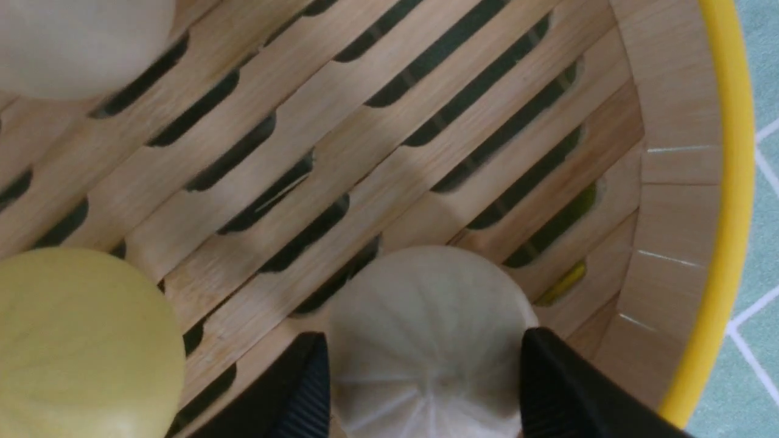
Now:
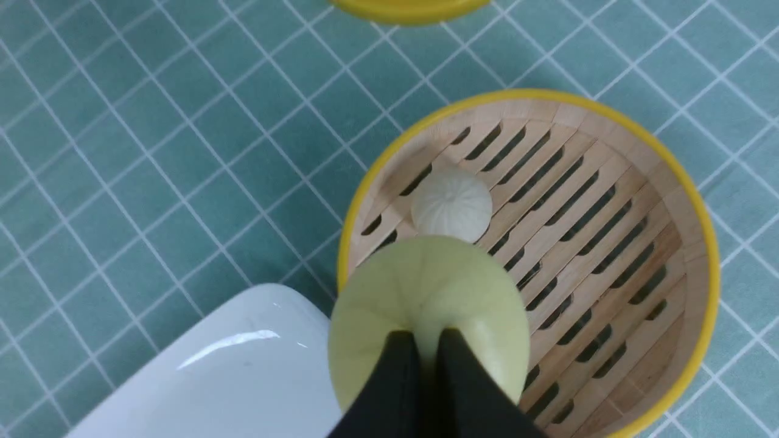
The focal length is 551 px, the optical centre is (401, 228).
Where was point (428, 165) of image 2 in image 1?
out of view
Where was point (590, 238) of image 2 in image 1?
[439, 105]
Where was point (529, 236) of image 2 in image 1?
[291, 83]
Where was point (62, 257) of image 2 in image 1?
out of view
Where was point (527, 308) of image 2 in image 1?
[273, 261]
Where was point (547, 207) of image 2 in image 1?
[342, 14]
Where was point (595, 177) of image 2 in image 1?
out of view
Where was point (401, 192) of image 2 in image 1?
out of view
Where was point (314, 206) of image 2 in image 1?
out of view
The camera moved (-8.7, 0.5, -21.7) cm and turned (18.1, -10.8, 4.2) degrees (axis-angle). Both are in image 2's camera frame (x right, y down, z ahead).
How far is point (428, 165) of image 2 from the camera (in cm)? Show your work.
Same point in image 1: out of view, so can't triangulate
Estimated depth ~ 38.6 cm
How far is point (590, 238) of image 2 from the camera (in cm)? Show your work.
Same point in image 1: (439, 105)
Lens distortion: small
Without the rotation = (439, 105) rotated by (-18.1, 10.8, -4.2) degrees = (542, 274)
Parallax in x = 542 - 590 = -48 px
Pixels from centre = 542 - 401 = 141 px
Depth = (focal length * move right - pixels from centre * move ahead) / parallax = (551 * (-8.7) - 141 * (-21.7)) / (-48) = (-4793.7 - (-3059.7)) / (-48) = -1734 / (-48) = 36.1 cm
